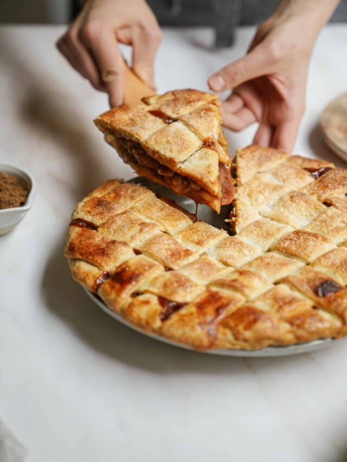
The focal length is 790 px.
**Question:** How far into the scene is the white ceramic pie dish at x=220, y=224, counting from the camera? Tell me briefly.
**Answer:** 68.3 centimetres from the camera.

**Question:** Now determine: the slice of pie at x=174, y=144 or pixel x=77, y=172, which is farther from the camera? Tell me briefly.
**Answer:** Probably pixel x=77, y=172.

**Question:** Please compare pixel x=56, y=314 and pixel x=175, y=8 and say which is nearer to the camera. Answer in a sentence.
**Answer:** The closer one is pixel x=56, y=314.

